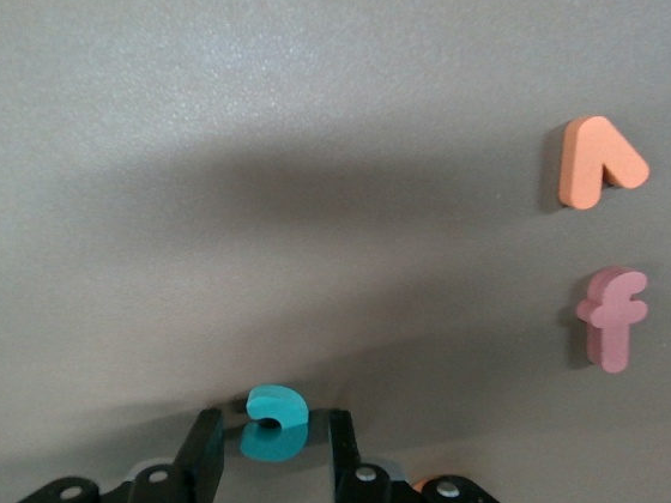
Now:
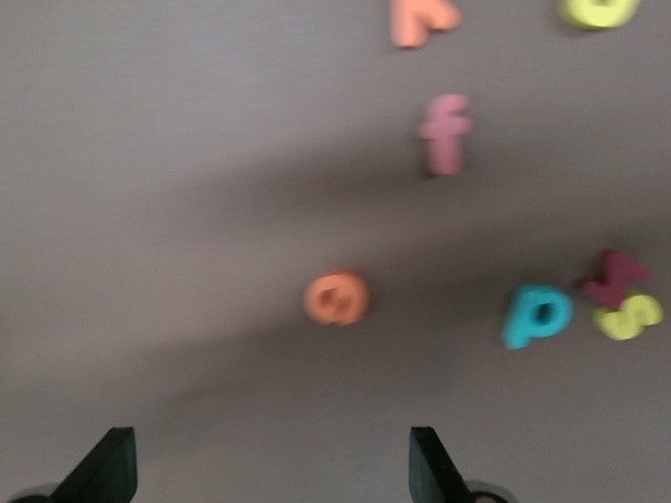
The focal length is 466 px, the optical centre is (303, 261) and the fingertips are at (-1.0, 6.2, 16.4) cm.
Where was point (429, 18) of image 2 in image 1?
[611, 173]
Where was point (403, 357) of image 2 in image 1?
out of view
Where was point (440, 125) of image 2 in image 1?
[613, 310]
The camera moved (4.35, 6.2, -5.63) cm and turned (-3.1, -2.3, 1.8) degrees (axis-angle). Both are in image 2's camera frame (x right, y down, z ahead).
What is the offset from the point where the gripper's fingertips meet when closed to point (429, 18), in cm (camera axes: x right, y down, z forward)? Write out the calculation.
Match in image 1: (611, 173)
Lens distortion: small
Without the rotation = (611, 173) rotated by (3.1, 2.3, -1.8) degrees = (639, 133)
Parallax in x = 639 − 429 = 210 px
Pixels from centre = 639 − 303 = 336 px
Depth = (focal length × move right − pixels from centre × move ahead) ÷ parallax = (466 × 4.35 − 336 × (-5.63)) ÷ 210 = (2027.1 − (-1891.68)) ÷ 210 = 3918.78 ÷ 210 = 18.7 cm
Right of the camera ≈ 5.1 cm
Down from the camera ≈ -9.9 cm
From the fingertips = (right, down, depth) − fingertips = (5.1, -9.9, 18.7) − (-1.0, 6.2, 16.4) = (6.1, -16.1, 2.3) cm
If I closed now, would that point be between the fingertips? no
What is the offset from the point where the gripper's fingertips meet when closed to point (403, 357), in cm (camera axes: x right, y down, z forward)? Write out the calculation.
Match in image 1: out of view, so can't triangulate
Depth by eye ≈ 23.4 cm
Right of the camera = (x − centre x) × depth ÷ focal length = (403 − 303) × 23.4 ÷ 466 = 5.0 cm
Down from the camera = (y − centre y) × depth ÷ focal length = (357 − 261) × 23.4 ÷ 466 = 4.8 cm
From the fingertips = (right, down, depth) − fingertips = (5.0, 4.8, 23.4) − (-1.0, 6.2, 16.4) = (6.0, -1.4, 7.0) cm
If I closed now, would that point be between the fingertips? no
